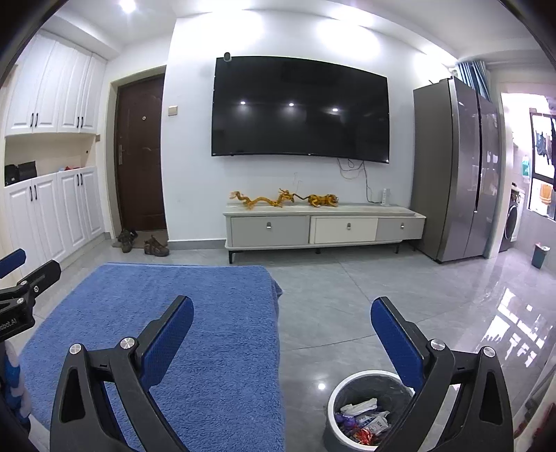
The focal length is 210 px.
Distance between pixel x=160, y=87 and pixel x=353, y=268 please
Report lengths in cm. It's about 285.0 cm.
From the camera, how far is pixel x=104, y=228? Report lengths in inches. It's roughly 80.2 in from the lens.
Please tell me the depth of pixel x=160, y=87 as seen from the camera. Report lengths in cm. About 177.7 cm.
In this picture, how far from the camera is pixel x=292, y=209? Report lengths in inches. Depth: 64.1 in.
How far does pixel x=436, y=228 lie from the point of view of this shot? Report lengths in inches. I'd estimate 63.5 in.
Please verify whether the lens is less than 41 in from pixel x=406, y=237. Nope.
